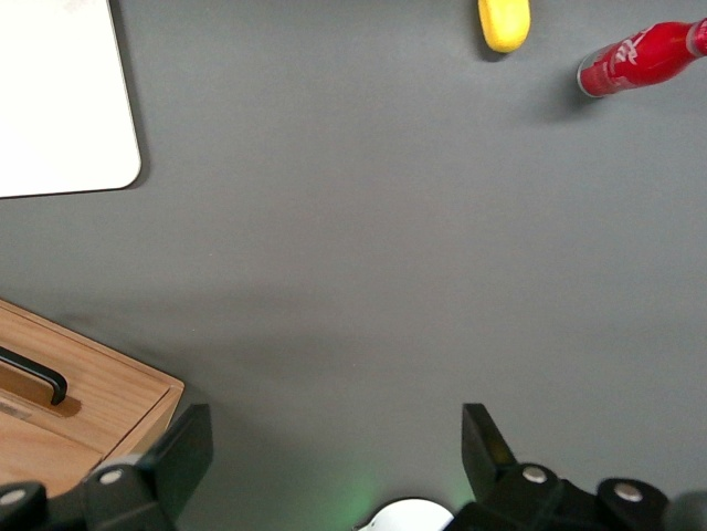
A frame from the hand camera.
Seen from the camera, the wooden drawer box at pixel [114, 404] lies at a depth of 49.9 centimetres.
